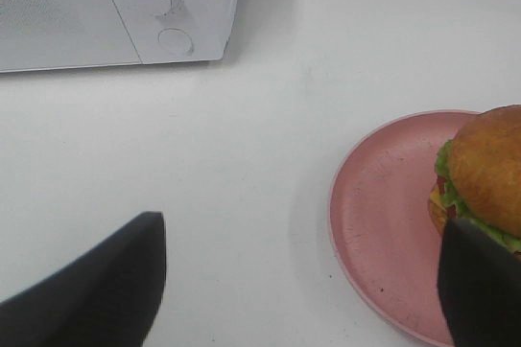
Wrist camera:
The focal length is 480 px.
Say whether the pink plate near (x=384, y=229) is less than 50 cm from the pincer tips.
Yes

